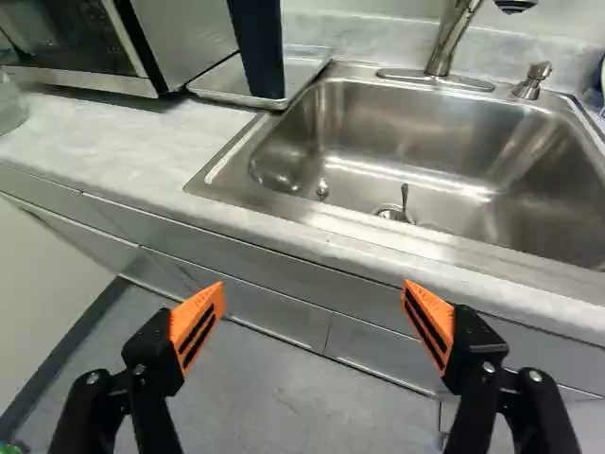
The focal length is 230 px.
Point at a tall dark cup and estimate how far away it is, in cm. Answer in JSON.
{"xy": [258, 45], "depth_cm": 37.9}
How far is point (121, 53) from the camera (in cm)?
36.3
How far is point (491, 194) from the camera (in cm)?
56.5
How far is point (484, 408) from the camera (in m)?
0.088
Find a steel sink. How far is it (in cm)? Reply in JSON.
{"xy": [435, 142], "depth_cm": 56.3}
